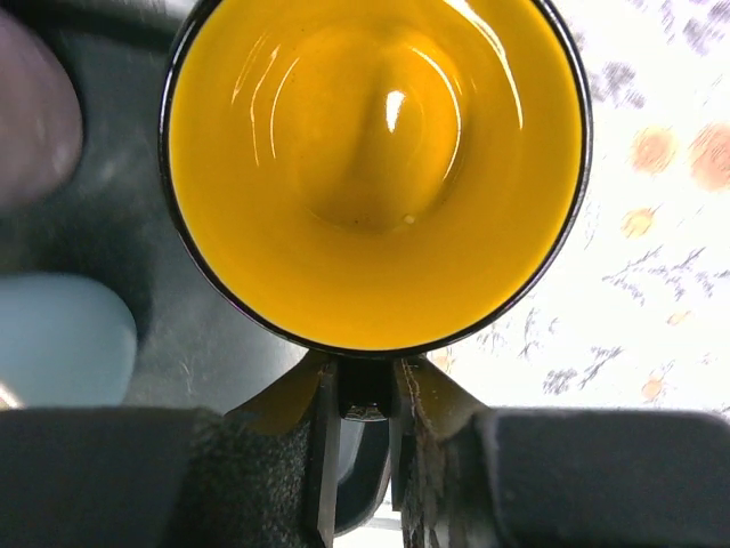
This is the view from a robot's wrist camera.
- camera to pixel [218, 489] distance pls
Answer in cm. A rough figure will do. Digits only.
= 3
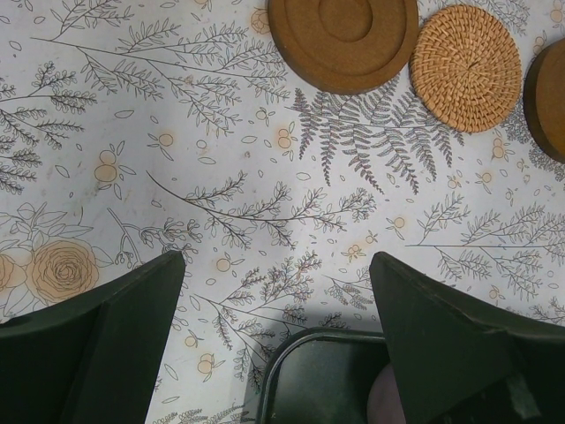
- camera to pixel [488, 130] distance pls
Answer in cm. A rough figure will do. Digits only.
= 28
